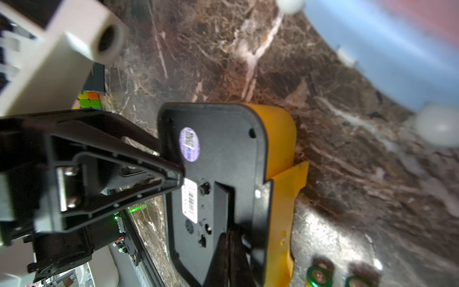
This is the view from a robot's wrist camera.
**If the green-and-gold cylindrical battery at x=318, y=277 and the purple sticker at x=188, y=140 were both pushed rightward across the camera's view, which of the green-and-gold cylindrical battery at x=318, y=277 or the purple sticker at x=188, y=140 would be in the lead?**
The green-and-gold cylindrical battery.

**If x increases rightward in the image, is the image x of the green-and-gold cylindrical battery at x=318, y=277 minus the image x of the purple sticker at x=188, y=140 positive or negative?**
Positive.

